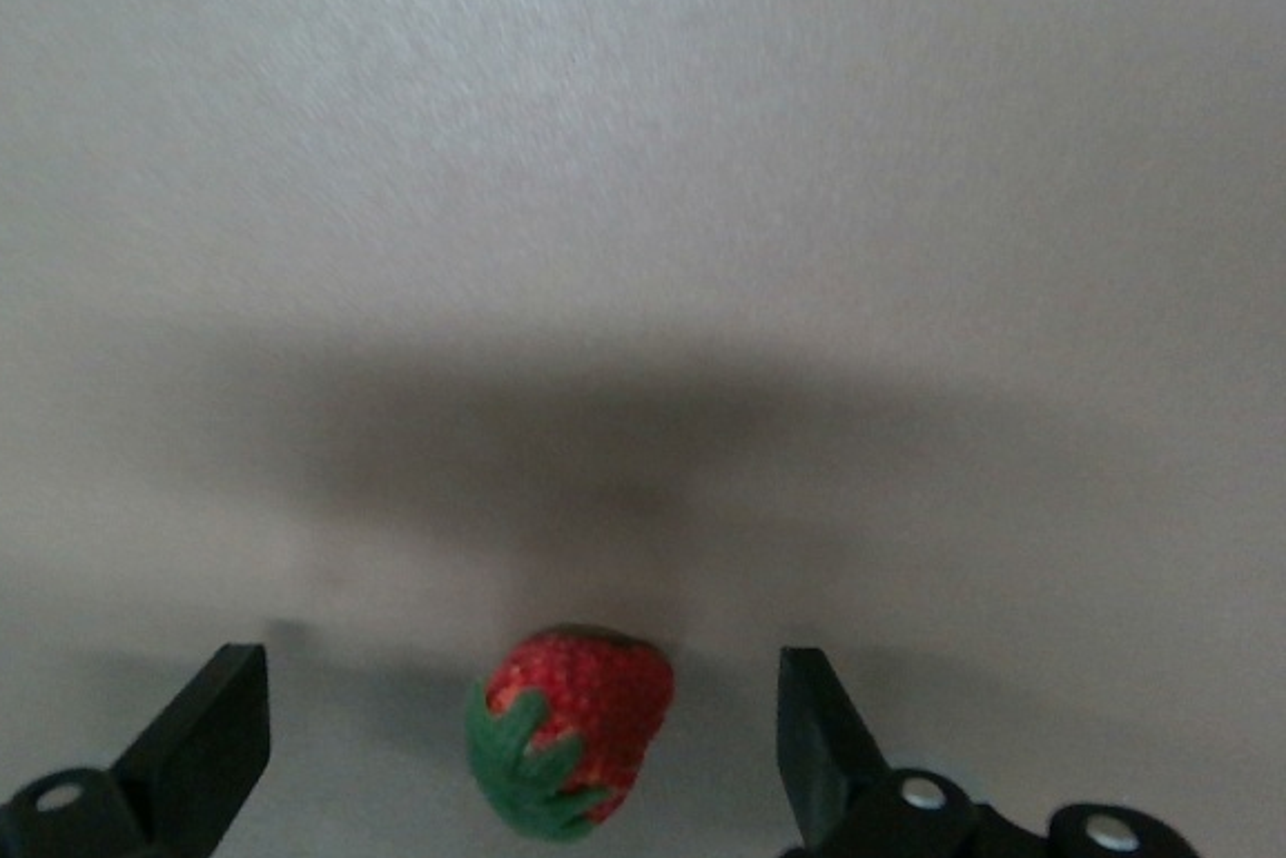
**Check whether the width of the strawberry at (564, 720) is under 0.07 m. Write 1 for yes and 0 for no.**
1

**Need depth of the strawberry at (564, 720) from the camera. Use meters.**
It's about 0.138 m away.

